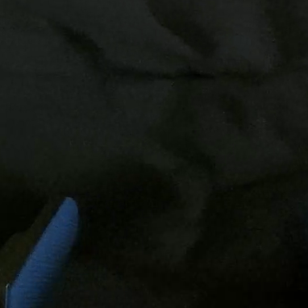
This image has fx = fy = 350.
The black puffy jacket near column 198, row 62 from pixel column 241, row 9, distance?
A: 9.3 cm
B: 4.5 cm
B
What's the depth of the black puffy jacket near column 198, row 62 in this frame?
A: 18.0 cm
B: 37.6 cm
A
How far into the scene is pixel column 198, row 54, counting from the camera?
A: 18.0 cm
B: 8.3 cm
C: 39.2 cm
D: 85.3 cm
A
Estimate how far from the lens pixel column 241, row 9 is.
A: 40.2 cm
B: 18.6 cm
B
